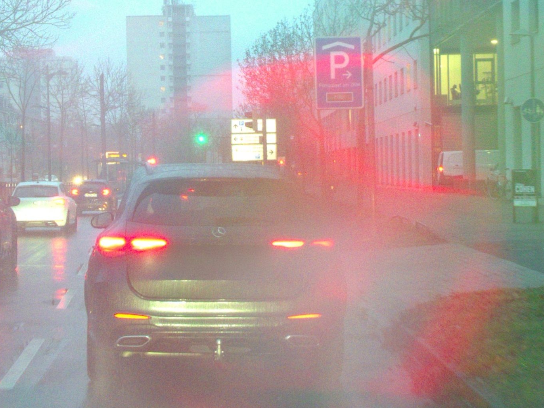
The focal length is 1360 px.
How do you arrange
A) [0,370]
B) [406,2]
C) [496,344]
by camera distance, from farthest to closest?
[406,2] → [496,344] → [0,370]

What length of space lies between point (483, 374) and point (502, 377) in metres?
0.18

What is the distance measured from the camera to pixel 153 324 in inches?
344

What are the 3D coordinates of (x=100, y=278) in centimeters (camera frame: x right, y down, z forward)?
(-111, 48, 873)

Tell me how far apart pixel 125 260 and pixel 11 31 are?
3508 cm

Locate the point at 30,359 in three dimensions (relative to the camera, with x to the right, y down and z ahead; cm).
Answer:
(-154, 98, 859)

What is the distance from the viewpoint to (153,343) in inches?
344

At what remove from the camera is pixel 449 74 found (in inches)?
2622

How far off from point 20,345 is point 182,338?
1.04 metres

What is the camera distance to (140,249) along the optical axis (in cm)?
874

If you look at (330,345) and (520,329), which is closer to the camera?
(330,345)

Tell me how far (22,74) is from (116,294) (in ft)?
168

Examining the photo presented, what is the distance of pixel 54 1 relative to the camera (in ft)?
142

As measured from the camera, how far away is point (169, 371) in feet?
28.6

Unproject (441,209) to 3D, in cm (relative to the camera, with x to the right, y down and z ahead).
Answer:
(109, 3, 880)

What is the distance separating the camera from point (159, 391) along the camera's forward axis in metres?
8.71

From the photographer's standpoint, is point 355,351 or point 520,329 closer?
point 355,351

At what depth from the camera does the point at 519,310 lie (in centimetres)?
1300

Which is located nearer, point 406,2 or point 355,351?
point 355,351

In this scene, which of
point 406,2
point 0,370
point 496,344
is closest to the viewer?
point 0,370

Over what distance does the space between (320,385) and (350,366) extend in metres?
0.23

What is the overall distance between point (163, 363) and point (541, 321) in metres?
4.43

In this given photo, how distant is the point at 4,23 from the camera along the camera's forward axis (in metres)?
42.2
